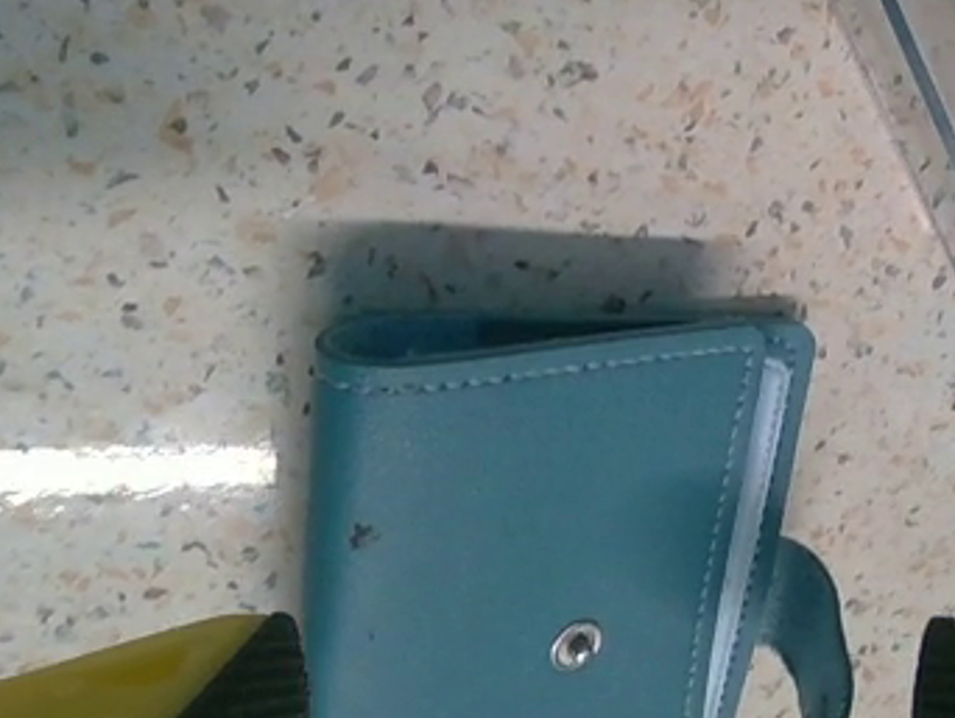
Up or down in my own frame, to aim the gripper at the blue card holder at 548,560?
Down
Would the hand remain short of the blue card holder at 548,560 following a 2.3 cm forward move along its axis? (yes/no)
Yes
